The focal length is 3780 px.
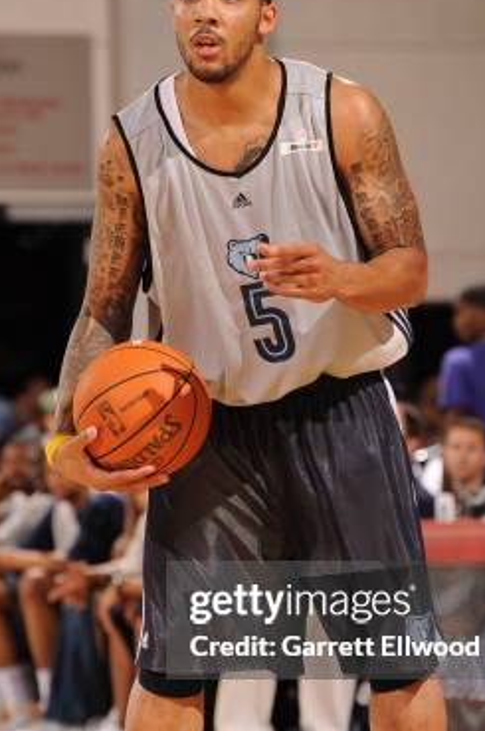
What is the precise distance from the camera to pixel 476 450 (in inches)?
576

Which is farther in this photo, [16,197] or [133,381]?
[16,197]

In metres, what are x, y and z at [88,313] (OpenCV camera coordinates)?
(-0.31, -0.10, 7.47)

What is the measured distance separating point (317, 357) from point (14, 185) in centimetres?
1774

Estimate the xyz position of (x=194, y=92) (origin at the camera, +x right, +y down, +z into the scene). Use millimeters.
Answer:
(-92, -528, 7314)

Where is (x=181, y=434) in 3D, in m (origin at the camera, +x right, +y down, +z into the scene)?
(-0.11, 0.13, 7.02)

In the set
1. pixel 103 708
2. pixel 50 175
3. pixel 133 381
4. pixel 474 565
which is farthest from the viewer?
pixel 50 175

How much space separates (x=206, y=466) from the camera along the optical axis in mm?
7304

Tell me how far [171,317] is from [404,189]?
0.53 meters

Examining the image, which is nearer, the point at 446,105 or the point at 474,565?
the point at 474,565

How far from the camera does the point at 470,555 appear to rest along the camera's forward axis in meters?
12.7

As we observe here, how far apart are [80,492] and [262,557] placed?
9.83 m

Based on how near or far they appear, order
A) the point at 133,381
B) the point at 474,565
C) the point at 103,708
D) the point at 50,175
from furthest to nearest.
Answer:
the point at 50,175 → the point at 103,708 → the point at 474,565 → the point at 133,381

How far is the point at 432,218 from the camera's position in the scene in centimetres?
2563

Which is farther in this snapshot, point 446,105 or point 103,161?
point 446,105

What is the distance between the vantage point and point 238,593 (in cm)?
729

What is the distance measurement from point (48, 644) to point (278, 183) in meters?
9.95

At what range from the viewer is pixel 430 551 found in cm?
1305

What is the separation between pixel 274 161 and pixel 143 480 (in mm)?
668

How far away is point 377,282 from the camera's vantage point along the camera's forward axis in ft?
22.7

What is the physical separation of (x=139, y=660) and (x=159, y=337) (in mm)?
649

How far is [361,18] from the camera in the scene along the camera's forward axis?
25.6 meters

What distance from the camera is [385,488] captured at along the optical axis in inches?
286
